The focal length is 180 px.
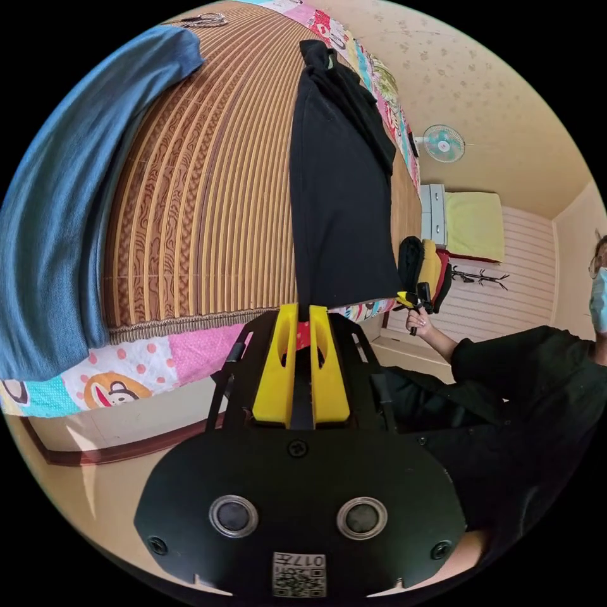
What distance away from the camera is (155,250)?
128 millimetres

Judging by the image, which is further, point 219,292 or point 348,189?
point 348,189

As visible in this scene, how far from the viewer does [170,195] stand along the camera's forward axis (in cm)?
12.3

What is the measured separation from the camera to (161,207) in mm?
120

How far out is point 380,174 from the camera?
49.1 cm

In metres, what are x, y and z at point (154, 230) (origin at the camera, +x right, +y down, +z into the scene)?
(-0.143, -0.075, 0.121)

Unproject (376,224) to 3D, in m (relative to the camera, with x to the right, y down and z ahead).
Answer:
(0.219, -0.265, 0.491)

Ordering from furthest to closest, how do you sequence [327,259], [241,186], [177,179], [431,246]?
[431,246] → [327,259] → [241,186] → [177,179]

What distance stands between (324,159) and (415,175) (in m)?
1.667

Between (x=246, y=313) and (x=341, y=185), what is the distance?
326 millimetres

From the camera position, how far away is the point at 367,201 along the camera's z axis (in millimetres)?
428

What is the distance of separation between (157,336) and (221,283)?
0.092 meters

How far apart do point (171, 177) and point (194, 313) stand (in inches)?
5.81

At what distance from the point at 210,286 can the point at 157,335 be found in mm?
78

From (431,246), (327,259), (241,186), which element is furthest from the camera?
(431,246)

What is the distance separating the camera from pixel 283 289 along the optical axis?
0.266 m

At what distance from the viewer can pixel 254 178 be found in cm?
19.1

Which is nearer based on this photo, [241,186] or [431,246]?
[241,186]

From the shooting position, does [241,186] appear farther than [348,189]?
No

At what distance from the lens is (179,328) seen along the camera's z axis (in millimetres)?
159

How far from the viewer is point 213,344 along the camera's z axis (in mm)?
189

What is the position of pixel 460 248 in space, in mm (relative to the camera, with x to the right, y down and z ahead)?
(2478, -975, 2104)

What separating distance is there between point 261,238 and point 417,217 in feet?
5.463
